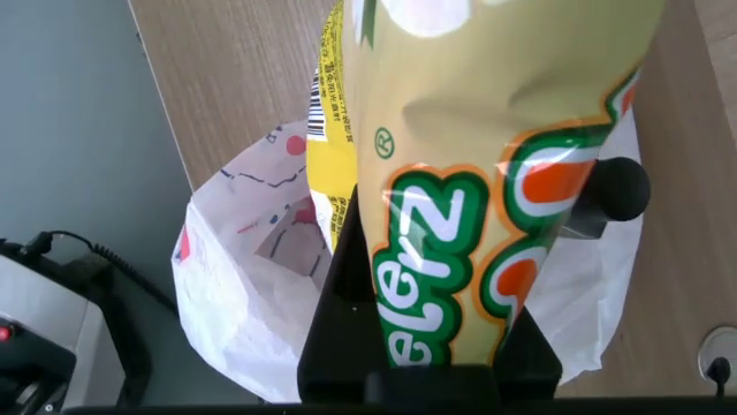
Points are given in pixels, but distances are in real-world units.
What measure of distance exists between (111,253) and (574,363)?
91.1 cm

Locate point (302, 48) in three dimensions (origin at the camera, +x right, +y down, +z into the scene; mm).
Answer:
(-45, -107, 254)

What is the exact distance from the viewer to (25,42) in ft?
2.692

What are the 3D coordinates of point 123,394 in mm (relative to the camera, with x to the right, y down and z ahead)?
(-488, 377, 739)

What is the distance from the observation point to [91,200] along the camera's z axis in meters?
0.836

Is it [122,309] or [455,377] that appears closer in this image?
[455,377]

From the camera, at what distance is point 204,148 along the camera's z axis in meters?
0.243

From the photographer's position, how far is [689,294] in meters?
0.314

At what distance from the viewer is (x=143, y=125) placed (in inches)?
33.76

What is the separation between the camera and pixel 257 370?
170mm

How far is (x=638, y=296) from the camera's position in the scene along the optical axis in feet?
1.004

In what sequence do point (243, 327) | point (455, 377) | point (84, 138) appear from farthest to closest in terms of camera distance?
point (84, 138) > point (243, 327) > point (455, 377)

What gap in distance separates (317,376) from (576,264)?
0.690 feet

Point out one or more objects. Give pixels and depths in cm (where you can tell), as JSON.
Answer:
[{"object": "snack bag", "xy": [461, 138]}, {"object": "shopping bag", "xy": [243, 265], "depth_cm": 16.8}]

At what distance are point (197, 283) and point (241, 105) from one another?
0.405 feet

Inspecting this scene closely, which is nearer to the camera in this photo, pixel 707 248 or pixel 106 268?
pixel 707 248

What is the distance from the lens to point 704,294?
317 millimetres

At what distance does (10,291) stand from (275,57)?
73.5 cm
